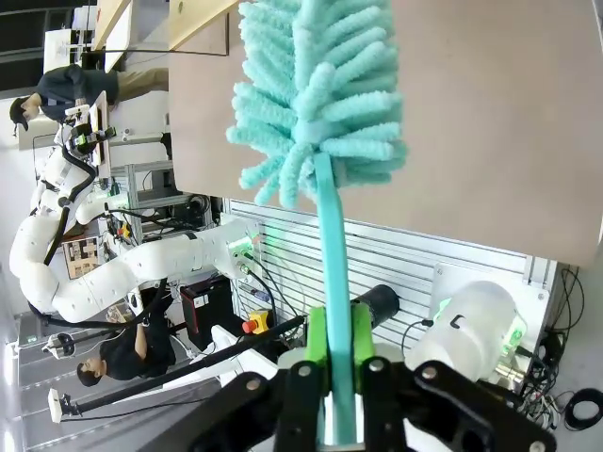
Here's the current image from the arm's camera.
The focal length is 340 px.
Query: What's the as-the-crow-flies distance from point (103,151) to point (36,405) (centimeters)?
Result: The straight-line distance between point (103,151) and point (36,405) is 306.2 cm.
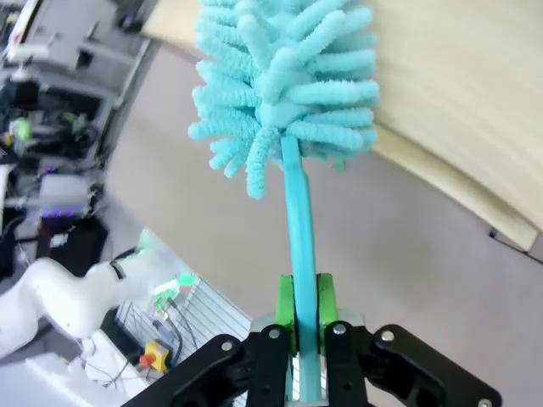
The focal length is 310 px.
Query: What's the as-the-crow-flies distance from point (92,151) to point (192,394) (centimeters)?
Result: The straight-line distance between point (92,151) and point (192,394) is 234.7 cm.
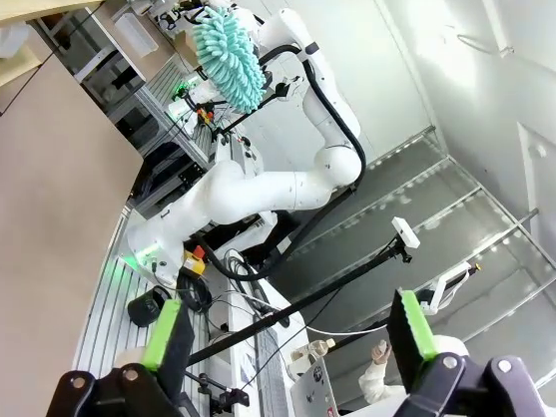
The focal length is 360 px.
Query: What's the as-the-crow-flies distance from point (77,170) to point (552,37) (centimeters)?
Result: The straight-line distance between point (77,170) and point (552,37) is 208.9 cm.
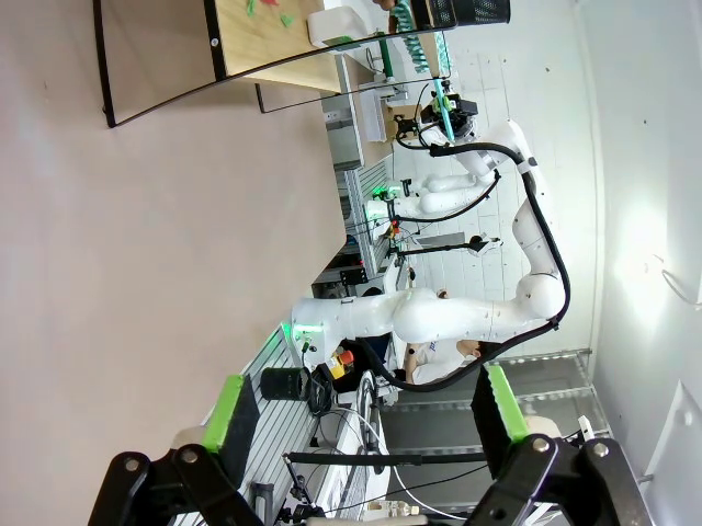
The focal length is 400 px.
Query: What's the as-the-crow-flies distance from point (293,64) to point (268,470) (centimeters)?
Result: The straight-line distance between point (293,64) and point (268,470) is 85.1 cm.
